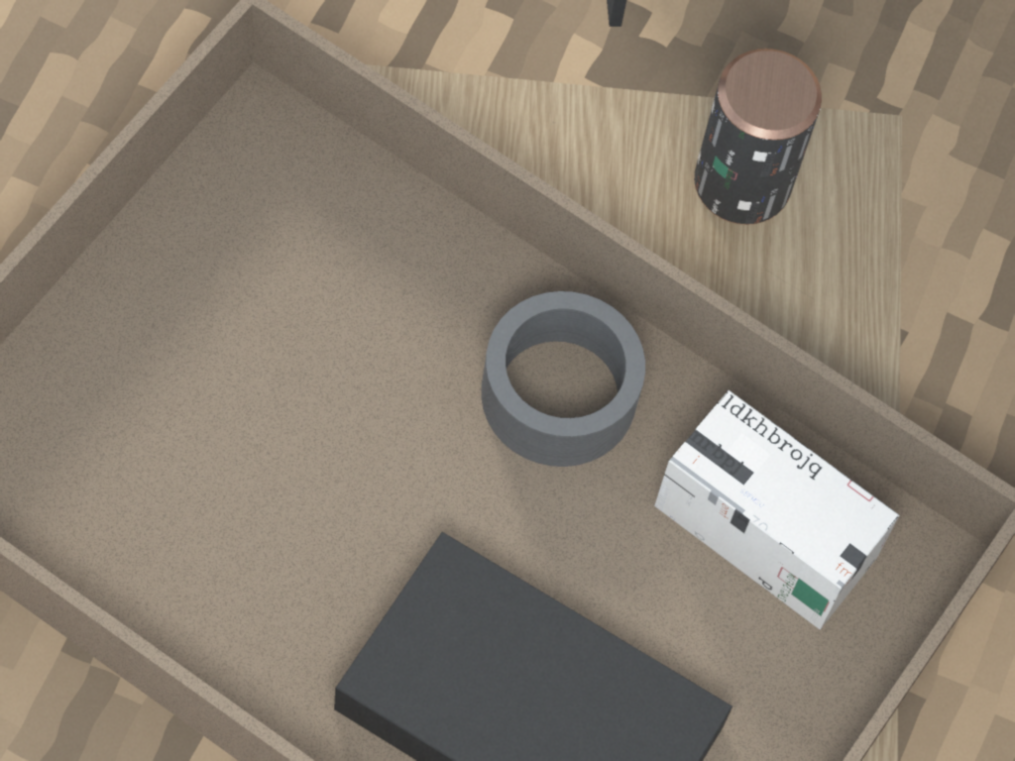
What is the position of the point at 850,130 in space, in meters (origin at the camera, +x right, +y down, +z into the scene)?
(0.232, -0.169, 1.914)

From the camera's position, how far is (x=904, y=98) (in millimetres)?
1928

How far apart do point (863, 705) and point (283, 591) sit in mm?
363

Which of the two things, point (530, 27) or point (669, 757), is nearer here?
point (669, 757)

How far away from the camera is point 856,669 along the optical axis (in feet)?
5.74

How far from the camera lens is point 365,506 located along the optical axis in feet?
5.80

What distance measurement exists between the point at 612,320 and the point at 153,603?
33.6 cm

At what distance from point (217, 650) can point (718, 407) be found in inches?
13.38

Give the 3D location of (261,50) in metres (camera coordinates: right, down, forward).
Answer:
(-0.163, -0.219, 1.877)

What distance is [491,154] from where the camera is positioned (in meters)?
1.80

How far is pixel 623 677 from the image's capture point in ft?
5.54

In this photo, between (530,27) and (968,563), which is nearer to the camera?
(968,563)

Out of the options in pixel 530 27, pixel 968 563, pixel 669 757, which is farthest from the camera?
pixel 530 27

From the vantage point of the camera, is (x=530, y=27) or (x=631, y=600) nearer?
(x=631, y=600)

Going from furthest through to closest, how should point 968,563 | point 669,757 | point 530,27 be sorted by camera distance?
1. point 530,27
2. point 968,563
3. point 669,757

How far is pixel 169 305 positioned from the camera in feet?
5.96

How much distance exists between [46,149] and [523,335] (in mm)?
344

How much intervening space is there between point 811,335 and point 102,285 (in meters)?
0.46

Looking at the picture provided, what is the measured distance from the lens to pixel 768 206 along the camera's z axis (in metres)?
1.85

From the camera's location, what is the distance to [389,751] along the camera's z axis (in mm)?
1704

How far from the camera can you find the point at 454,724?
1669 millimetres

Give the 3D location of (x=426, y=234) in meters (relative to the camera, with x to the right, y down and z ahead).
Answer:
(-0.053, -0.096, 1.854)

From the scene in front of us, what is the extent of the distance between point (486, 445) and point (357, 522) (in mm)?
98
